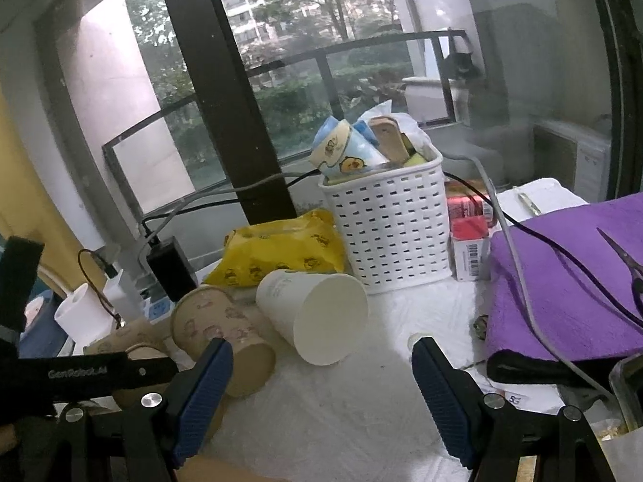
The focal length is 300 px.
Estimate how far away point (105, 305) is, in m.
0.349
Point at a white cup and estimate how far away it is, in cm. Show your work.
Position in the image: (319, 312)
Edges: (308, 362), (314, 274)
Size in pixels = sqrt((314 - 308)**2 + (362 - 274)**2) = 88 px
Actual size ~ 6.4 cm
Depth = focal length * actual size / size in pixels = 300 * 6.4 / 88 = 21.8 cm
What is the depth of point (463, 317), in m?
0.214
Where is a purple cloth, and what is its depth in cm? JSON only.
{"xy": [572, 325], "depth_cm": 14.1}
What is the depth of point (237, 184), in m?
0.358
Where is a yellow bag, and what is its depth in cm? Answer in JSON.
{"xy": [306, 243], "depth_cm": 27.3}
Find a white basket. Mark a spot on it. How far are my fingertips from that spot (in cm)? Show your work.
Where the fingertips would meet: at (326, 341), depth ~ 12.9 cm
White basket: at (391, 217), depth ~ 22.5 cm
Forward = object depth - fingertip depth = 22.5 - 12.9 = 9.6 cm
Right of the fingertips ~ 5.2 cm
Down from the fingertips ~ -7.0 cm
Distance = sqrt(forward**2 + right**2 + down**2) = sqrt(9.6**2 + 5.2**2 + (-7.0)**2) = 13.0 cm
